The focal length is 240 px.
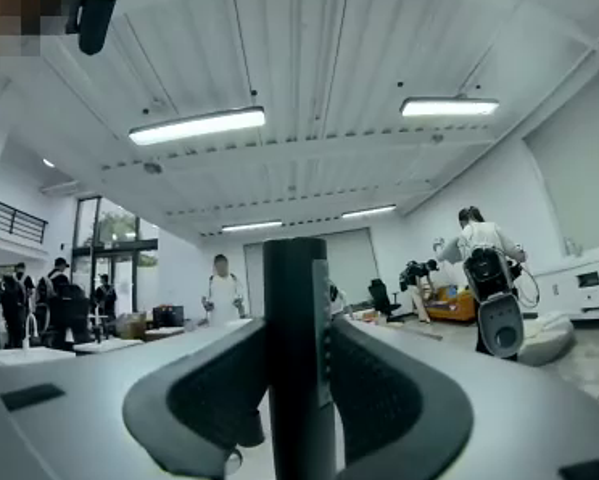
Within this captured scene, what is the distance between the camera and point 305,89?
6.317ft

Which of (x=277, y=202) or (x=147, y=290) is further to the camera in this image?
(x=147, y=290)

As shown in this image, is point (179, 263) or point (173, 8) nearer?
point (173, 8)

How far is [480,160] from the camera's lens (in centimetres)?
345.0

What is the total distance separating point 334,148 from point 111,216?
23.696 ft

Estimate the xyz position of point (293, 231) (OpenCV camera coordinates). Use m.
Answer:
(-0.140, -0.216, 5.997)

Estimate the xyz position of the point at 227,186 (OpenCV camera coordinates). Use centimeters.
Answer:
(-111.7, -82.1, 360.3)

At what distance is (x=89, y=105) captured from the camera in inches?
60.53

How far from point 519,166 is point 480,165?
2.609 feet

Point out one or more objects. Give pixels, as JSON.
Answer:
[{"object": "handle", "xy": [297, 413]}]

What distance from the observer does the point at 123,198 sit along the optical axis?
3140 mm

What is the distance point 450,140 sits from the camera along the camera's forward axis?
277.4 centimetres

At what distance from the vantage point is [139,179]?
2.794 meters

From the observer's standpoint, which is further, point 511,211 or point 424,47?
point 511,211

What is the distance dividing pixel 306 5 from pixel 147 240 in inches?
267.59

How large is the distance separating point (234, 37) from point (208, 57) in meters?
0.257

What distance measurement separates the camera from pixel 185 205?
4.055 metres

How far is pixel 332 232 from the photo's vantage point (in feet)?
19.779
